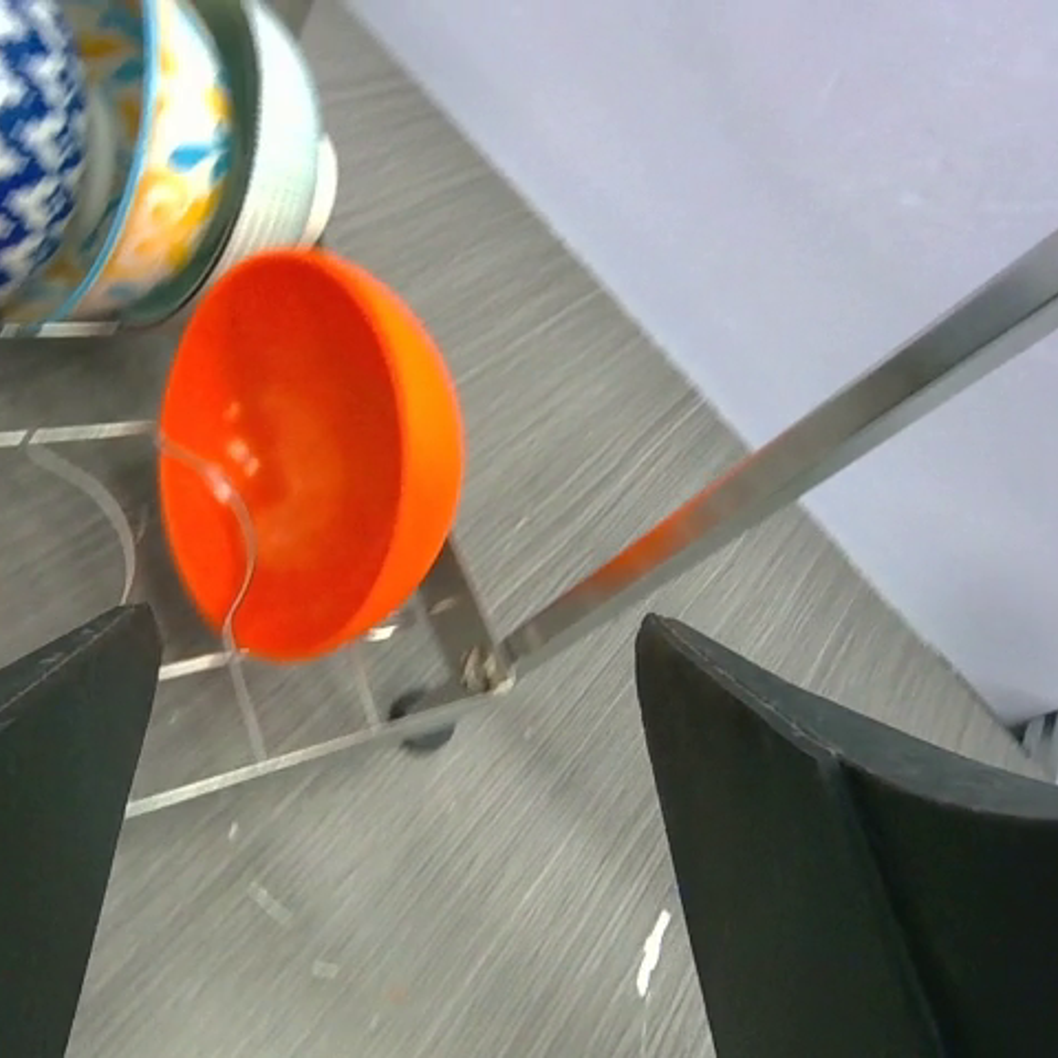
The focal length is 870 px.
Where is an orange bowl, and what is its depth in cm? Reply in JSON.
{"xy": [311, 391], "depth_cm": 25.2}
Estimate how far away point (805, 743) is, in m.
0.089
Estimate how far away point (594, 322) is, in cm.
49.2
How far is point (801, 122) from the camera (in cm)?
46.6
